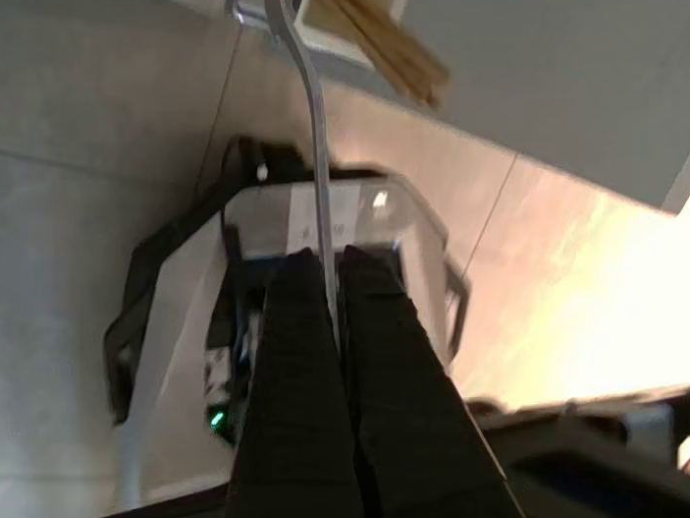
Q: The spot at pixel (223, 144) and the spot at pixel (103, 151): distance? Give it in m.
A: approx. 0.186 m
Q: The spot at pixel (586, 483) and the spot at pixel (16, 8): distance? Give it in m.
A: approx. 0.835 m
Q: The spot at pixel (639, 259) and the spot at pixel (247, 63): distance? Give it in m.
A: approx. 1.144 m
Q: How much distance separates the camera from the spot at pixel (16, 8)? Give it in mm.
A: approx. 791 mm
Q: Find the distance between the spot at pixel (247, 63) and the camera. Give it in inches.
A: approx. 37.8 in
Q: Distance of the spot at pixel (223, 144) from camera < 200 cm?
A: yes
